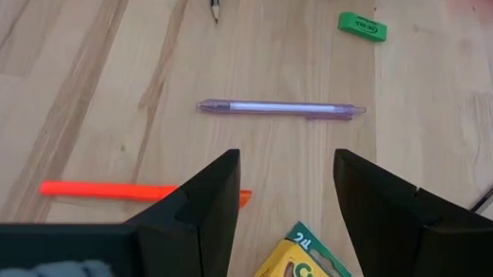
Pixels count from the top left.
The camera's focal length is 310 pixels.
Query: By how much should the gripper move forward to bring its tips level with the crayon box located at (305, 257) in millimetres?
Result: 53 mm
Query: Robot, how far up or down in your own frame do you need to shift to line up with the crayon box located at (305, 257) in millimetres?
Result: down 101 mm
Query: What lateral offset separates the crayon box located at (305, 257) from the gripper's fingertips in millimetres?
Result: right 20 mm
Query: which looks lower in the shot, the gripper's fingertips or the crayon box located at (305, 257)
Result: the crayon box located at (305, 257)
